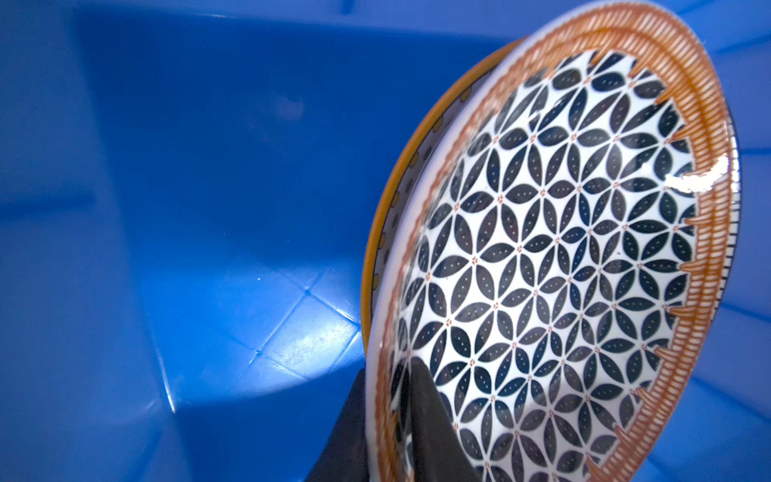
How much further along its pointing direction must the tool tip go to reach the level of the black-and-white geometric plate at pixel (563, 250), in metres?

0.064 metres

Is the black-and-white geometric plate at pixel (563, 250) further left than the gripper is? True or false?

false

